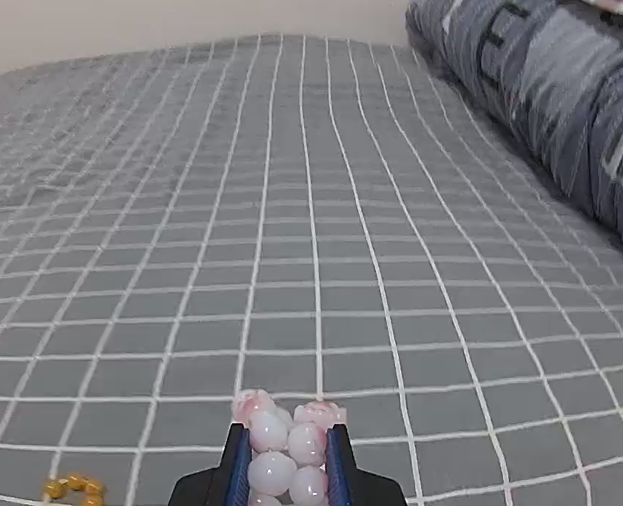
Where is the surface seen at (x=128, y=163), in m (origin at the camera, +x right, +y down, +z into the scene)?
(-0.241, -0.127, 0.571)

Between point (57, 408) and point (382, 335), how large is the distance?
21.9 cm

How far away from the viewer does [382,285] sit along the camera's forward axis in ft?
1.165

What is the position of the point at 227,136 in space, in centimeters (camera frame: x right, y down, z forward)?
(-11.9, -17.1, 64.0)

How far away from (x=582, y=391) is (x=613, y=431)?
0.120ft

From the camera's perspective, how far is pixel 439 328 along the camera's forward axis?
0.312 m

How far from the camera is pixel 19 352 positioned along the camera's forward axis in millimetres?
276

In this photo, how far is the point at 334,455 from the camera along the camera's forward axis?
97mm

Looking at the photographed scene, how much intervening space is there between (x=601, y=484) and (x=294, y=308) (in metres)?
0.239

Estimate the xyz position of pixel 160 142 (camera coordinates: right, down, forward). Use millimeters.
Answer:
(-215, -166, 626)

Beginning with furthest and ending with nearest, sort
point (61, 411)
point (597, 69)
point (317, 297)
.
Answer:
1. point (597, 69)
2. point (317, 297)
3. point (61, 411)

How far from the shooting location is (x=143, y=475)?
206 mm

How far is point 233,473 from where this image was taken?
87 mm

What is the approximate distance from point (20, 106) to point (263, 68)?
1.655ft

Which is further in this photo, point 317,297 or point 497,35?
point 497,35

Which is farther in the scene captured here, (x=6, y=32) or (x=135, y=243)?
(x=6, y=32)

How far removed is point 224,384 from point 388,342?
0.369 feet

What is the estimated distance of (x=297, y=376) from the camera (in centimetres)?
27.1

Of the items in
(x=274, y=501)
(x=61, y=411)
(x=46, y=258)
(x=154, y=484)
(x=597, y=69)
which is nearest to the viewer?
(x=274, y=501)

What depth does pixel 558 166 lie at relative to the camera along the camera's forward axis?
0.522 meters

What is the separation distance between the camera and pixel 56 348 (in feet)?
0.925

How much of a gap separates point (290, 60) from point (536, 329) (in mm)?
748

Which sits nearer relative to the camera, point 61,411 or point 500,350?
point 61,411
